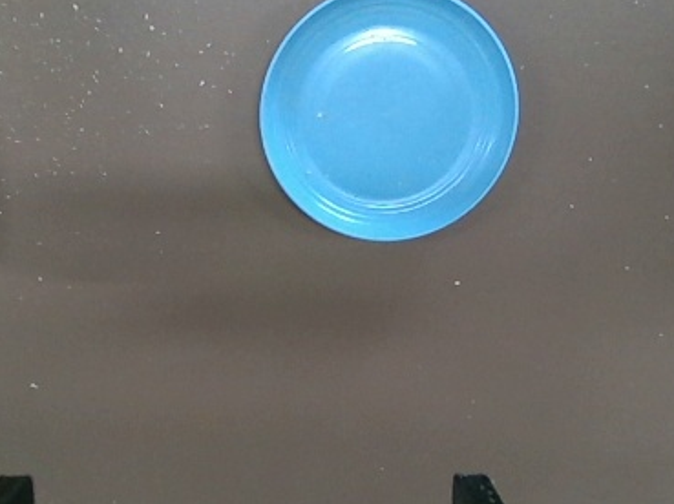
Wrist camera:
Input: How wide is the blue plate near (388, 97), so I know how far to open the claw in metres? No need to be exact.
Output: approx. 0.20 metres
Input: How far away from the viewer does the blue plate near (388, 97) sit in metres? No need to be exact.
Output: approx. 0.55 metres
